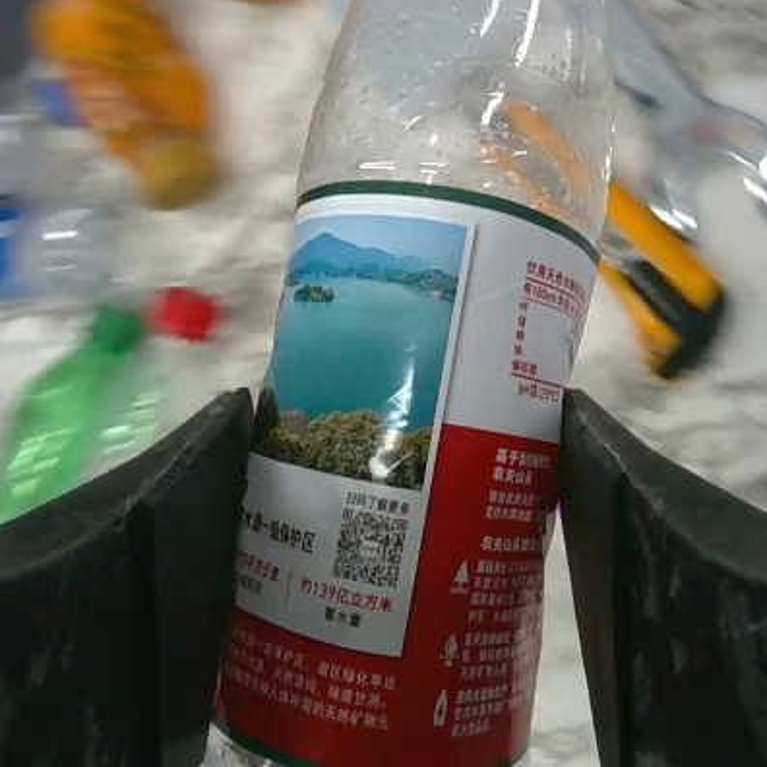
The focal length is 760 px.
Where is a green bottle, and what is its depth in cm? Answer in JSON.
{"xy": [53, 436], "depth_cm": 39.0}
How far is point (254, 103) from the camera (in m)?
0.394
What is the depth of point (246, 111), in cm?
39.6
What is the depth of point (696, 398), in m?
0.281
